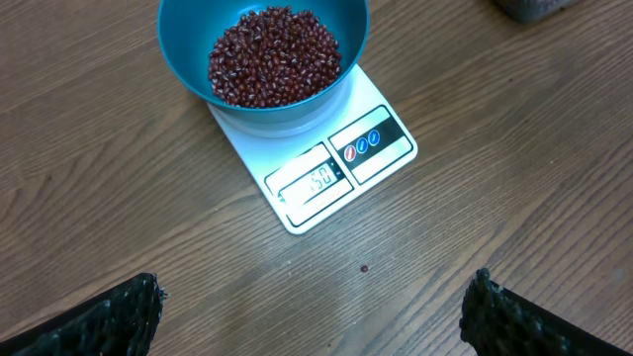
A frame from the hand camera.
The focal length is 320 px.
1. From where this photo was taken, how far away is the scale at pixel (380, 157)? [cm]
31.3
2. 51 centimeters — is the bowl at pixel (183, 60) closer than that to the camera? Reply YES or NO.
YES.
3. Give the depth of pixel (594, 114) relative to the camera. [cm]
34.5
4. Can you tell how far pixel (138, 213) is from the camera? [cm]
31.3
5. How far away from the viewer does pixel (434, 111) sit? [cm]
34.5
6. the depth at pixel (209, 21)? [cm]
30.0
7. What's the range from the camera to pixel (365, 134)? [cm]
31.5
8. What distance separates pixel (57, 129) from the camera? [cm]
33.6
